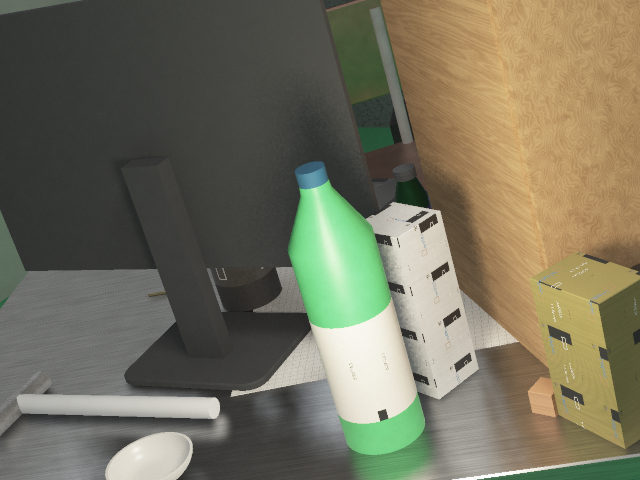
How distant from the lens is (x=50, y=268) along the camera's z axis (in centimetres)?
155.3

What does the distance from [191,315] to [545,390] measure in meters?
0.480

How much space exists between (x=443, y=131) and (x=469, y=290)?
9.13 inches

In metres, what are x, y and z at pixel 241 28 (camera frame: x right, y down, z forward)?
(-0.084, -0.228, 1.226)

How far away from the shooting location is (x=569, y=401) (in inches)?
44.81

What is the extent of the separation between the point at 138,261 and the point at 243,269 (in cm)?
15.3

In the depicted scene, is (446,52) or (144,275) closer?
(446,52)

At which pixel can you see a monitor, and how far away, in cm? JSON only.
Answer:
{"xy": [175, 158], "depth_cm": 135.7}

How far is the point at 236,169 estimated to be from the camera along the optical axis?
1323 mm

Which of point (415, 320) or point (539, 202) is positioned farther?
point (415, 320)

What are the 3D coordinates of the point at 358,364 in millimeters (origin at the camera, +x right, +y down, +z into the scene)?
(39, 125, 1144)

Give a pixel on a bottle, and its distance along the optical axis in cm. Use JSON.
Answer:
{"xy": [353, 318], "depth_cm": 112.3}

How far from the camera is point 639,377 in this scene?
3.533ft

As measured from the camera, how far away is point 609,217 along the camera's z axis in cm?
115.1

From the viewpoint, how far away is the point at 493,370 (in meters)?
1.276

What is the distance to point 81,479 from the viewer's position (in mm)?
1299

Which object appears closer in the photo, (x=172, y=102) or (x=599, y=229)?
(x=599, y=229)

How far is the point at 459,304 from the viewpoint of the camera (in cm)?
124.7

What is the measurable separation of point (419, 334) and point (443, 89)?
0.269m
